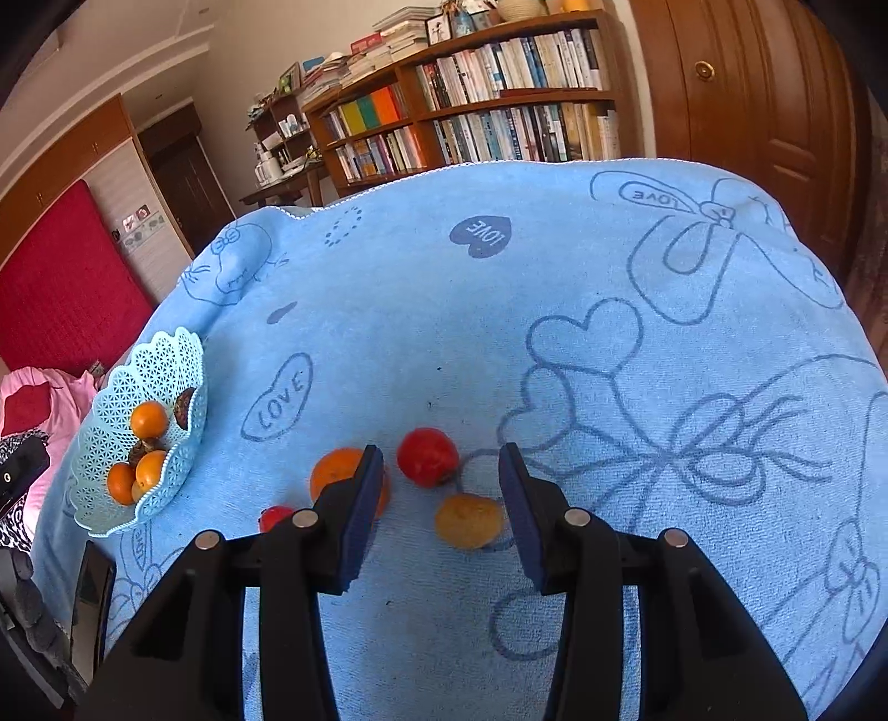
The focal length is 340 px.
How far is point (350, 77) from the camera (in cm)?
111.1
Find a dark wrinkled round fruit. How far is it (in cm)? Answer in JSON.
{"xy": [180, 411], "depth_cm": 22.6}
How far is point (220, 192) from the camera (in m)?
4.205
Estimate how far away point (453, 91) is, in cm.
99.4
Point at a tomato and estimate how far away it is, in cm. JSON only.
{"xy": [427, 454], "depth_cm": 15.4}
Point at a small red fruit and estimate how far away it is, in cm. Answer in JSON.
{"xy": [272, 512], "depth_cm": 15.4}
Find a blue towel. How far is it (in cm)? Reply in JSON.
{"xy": [636, 321], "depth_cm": 19.0}
